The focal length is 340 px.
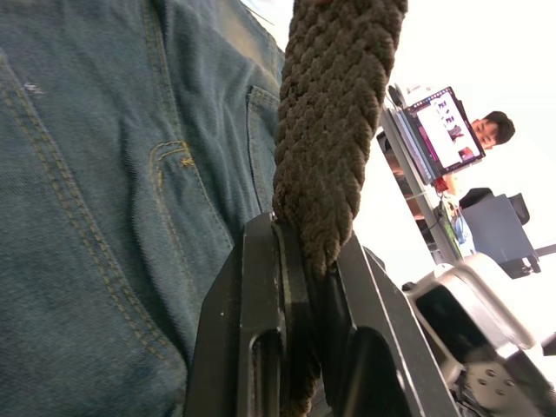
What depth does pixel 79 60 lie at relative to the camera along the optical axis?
7.61 inches

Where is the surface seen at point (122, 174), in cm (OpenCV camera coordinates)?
(-8.4, -1.9, 18.6)

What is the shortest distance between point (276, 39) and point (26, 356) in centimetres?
42.7

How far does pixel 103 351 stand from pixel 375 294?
0.424 ft

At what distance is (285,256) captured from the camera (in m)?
0.068

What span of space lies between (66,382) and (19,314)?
31 mm

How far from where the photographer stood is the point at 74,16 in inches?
7.88

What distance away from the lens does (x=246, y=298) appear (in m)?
0.060

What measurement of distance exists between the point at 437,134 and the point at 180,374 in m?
1.624

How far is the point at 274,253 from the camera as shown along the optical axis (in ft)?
0.226

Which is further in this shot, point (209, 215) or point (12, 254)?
point (209, 215)

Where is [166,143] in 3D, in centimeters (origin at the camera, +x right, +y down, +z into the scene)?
(-7.1, -4.2, 22.1)

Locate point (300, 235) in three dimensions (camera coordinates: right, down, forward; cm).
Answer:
(0.5, 0.6, 7.2)

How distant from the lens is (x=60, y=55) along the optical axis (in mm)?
185

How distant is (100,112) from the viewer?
0.191m

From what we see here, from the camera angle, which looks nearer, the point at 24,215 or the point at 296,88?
the point at 296,88

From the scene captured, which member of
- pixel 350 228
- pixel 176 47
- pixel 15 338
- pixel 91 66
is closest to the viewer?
pixel 350 228

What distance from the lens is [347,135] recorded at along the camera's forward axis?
0.212 feet

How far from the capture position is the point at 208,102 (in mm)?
261

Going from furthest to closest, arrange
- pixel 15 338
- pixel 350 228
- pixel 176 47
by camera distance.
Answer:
pixel 176 47, pixel 15 338, pixel 350 228

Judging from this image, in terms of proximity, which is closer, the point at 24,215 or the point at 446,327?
the point at 24,215

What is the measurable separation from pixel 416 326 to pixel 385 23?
5.5cm

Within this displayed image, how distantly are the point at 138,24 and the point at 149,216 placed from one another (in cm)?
14.4
